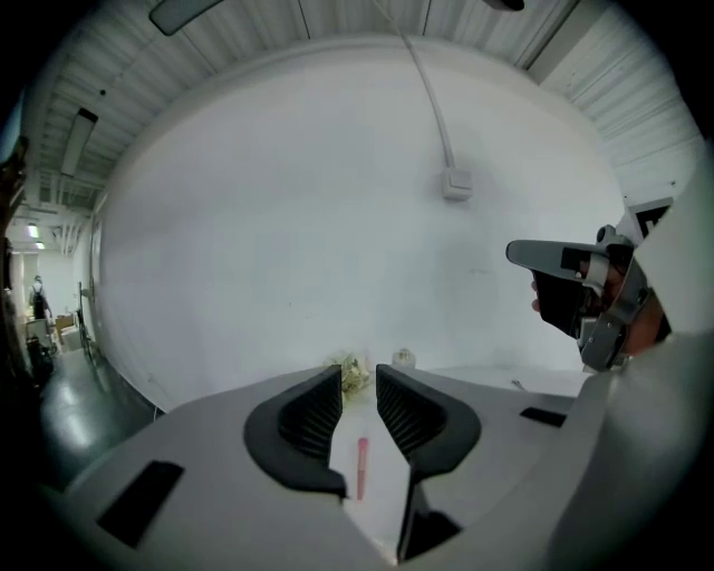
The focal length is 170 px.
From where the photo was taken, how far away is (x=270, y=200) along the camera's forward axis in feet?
1.543

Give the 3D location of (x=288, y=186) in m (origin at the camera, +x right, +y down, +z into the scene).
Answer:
(-0.215, -0.308, 0.464)

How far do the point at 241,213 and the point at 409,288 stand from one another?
1.958 feet

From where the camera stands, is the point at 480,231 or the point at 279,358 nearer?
the point at 480,231

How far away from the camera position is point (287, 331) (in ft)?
1.633

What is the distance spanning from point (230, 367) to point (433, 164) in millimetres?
1015

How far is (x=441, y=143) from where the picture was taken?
0.424 m

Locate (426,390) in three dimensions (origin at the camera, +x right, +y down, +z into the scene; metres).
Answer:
(0.032, 0.049, 0.066)

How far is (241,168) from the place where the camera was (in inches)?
18.39

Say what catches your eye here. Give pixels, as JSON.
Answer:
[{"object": "stick", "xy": [363, 460]}]

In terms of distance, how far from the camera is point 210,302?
512 mm

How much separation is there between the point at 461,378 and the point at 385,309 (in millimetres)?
312

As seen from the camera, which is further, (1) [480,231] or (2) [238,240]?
(2) [238,240]

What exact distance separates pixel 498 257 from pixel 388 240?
0.364 m

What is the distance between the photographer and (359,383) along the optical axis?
37.6cm

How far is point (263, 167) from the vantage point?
46.3 cm

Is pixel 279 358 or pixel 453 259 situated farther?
pixel 279 358

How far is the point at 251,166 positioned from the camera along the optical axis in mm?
465
